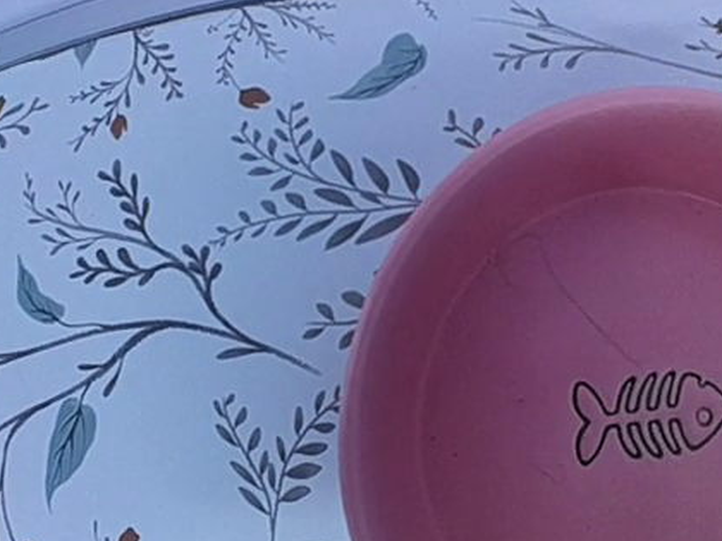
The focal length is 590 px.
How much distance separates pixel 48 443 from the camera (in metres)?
0.144

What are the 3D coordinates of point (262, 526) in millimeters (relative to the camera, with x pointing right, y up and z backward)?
(-24, -60, -129)

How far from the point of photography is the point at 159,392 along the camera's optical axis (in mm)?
142

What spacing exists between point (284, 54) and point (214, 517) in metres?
0.125

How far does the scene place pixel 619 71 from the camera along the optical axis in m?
0.140

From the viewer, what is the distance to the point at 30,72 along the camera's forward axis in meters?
0.178

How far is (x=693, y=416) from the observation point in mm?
112

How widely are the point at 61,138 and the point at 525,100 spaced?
139 mm

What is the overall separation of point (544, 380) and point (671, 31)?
0.347 feet

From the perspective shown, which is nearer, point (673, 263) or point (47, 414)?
point (673, 263)

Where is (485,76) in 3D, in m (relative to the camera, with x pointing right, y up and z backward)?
(0.032, 0.051, -0.146)

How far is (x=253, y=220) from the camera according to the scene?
0.485 feet

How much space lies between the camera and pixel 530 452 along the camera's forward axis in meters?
0.116

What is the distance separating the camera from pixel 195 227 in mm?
150

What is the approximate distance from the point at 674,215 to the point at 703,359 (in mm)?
33

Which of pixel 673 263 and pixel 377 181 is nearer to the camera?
pixel 673 263

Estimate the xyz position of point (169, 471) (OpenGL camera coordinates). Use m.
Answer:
(-0.049, -0.050, -0.136)

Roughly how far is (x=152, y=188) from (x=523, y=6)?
0.115 metres

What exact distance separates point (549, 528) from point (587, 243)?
0.204ft

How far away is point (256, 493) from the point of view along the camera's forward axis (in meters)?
0.131

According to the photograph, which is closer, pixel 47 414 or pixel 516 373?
pixel 516 373
